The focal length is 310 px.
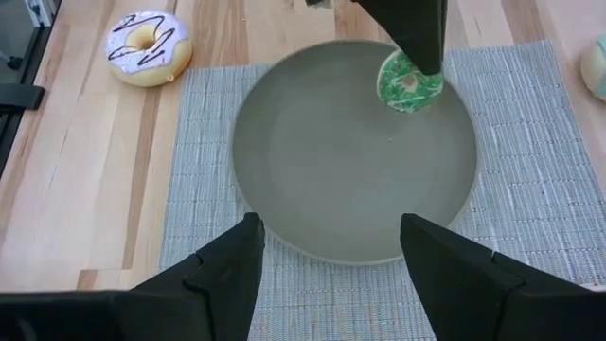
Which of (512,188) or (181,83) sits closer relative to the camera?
(512,188)

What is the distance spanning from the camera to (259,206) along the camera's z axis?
0.240 m

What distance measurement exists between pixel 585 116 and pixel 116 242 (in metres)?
0.423

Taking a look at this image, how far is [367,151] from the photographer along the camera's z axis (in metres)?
0.265

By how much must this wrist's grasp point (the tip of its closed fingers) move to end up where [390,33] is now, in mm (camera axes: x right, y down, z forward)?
(45, -108, 86)

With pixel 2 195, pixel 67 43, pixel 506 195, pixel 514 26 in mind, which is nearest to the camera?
pixel 506 195

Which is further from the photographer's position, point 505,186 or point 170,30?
point 170,30

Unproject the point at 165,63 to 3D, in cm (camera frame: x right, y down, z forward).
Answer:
(-13.1, -10.2, 28.6)

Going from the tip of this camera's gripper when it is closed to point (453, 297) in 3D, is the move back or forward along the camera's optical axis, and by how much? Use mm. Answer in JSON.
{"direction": "back", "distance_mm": 34}

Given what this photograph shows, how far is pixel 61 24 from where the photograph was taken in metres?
0.347

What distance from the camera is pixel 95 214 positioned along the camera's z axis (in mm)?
266

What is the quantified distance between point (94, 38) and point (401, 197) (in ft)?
1.199

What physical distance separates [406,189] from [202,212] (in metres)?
0.172

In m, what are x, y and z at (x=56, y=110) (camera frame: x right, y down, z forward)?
(-0.250, -0.063, 0.306)

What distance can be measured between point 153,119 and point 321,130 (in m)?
0.163

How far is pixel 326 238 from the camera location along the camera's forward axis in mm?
236

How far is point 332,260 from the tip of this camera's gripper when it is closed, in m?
0.114

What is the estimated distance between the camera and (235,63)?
31.3 cm

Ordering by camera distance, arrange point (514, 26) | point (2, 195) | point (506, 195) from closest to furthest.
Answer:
point (506, 195) < point (2, 195) < point (514, 26)

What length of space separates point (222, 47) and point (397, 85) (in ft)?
0.632

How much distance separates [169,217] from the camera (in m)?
0.260

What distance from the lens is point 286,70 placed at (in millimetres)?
281

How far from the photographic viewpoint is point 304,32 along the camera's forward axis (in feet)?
1.056

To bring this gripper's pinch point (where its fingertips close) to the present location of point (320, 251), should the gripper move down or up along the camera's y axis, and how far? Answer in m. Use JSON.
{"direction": "down", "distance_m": 0.039}

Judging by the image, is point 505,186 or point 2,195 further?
point 2,195

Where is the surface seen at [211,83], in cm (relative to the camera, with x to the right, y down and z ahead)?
(-9.2, -8.9, 30.6)

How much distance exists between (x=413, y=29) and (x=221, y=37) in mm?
215
